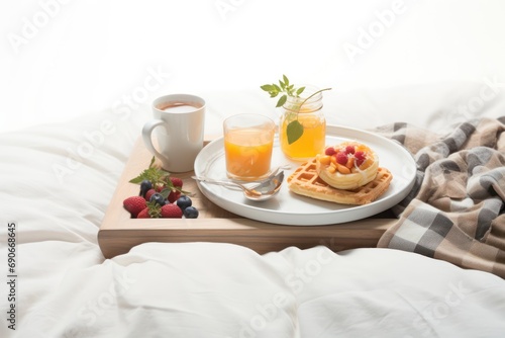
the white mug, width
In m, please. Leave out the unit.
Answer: 0.09
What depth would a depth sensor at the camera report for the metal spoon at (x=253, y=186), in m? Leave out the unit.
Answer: 1.40
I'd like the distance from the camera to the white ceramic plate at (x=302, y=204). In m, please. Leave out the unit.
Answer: 1.38
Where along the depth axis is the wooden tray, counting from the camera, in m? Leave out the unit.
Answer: 1.35
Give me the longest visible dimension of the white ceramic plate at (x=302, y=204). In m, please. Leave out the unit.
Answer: 0.29
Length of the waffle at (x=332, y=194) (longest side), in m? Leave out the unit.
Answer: 0.13
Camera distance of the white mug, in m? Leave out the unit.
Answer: 1.49
